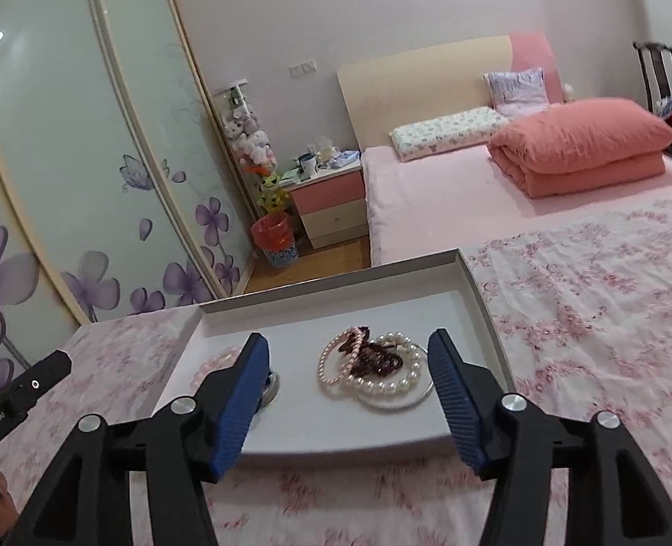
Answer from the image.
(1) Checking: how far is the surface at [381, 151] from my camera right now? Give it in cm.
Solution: I'd estimate 199.2 cm.
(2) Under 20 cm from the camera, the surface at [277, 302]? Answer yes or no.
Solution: No
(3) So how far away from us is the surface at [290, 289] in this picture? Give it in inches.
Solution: I'd estimate 15.6 in.
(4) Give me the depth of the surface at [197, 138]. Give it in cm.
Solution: Maybe 188.1 cm.
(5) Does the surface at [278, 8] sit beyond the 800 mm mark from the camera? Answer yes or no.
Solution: Yes
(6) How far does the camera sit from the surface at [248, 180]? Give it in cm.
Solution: Estimated at 216.7 cm.
